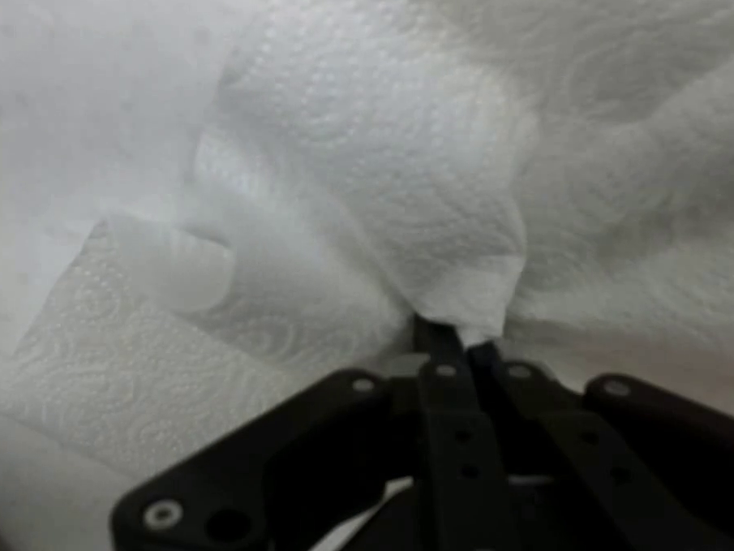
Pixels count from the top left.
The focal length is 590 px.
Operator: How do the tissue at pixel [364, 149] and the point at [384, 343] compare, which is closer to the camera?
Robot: The tissue at pixel [364, 149]
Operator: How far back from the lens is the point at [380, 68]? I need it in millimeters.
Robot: 127 mm
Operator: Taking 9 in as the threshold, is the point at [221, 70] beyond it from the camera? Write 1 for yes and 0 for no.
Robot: 0
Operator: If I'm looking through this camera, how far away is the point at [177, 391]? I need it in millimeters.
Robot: 169 mm
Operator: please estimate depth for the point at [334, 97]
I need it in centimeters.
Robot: 12.9 cm
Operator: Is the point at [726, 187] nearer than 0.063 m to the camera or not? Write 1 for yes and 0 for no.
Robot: 0
